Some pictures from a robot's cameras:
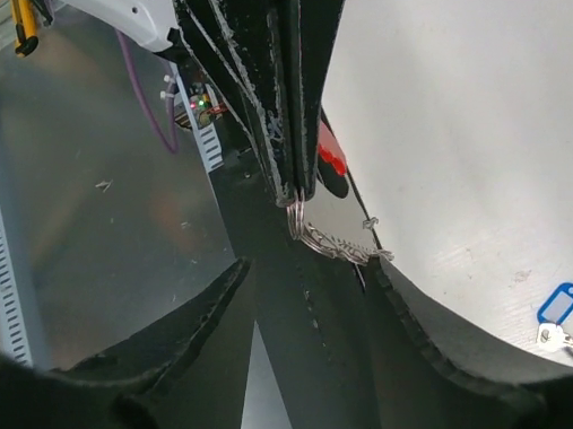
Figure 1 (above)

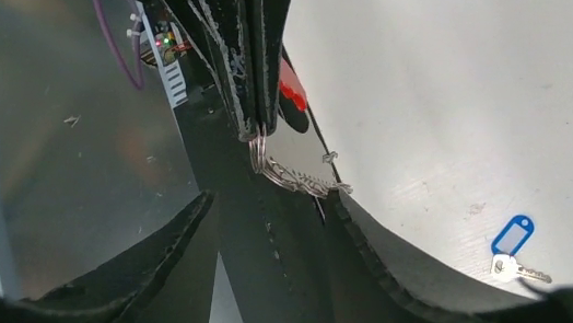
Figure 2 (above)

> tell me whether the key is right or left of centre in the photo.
Right.
